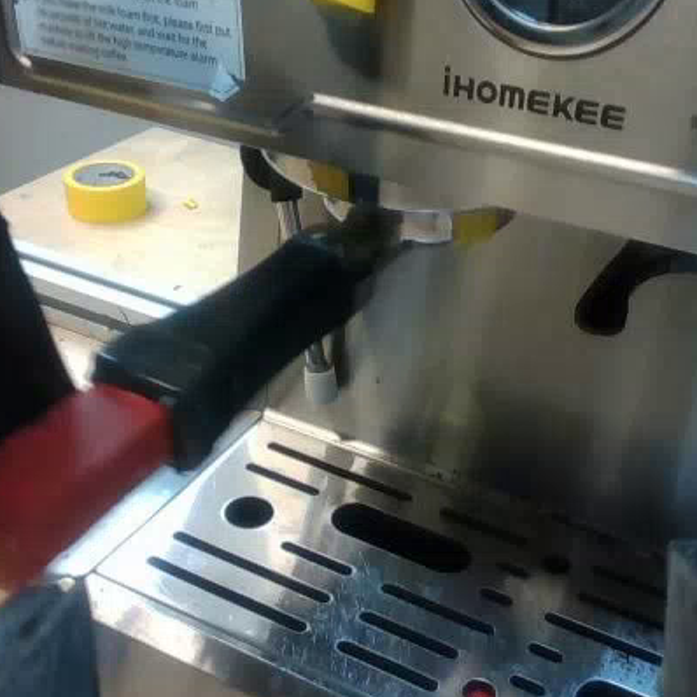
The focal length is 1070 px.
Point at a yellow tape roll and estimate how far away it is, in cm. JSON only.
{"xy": [104, 188], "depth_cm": 72.3}
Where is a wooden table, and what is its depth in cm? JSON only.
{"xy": [195, 158], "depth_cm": 83.3}
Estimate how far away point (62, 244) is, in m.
0.70
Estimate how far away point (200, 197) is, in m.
0.77
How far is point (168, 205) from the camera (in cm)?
75.6
